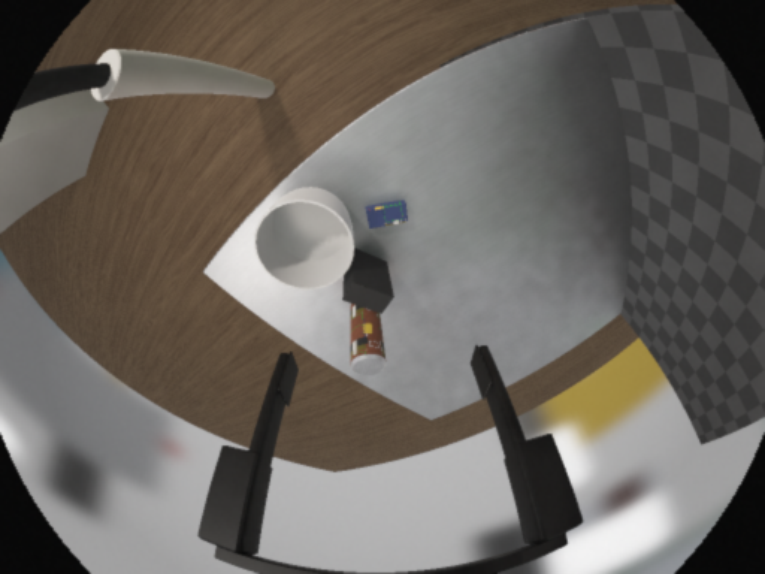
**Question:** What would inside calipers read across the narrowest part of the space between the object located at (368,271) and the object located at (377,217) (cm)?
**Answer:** 4.5 cm.

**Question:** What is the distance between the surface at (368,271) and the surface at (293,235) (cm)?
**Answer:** 12.6 cm.

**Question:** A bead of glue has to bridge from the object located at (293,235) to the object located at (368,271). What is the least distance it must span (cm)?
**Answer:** 0.9 cm.

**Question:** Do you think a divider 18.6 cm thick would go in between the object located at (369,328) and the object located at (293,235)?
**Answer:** No.

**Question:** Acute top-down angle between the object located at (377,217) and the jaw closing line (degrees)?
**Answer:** 7°.

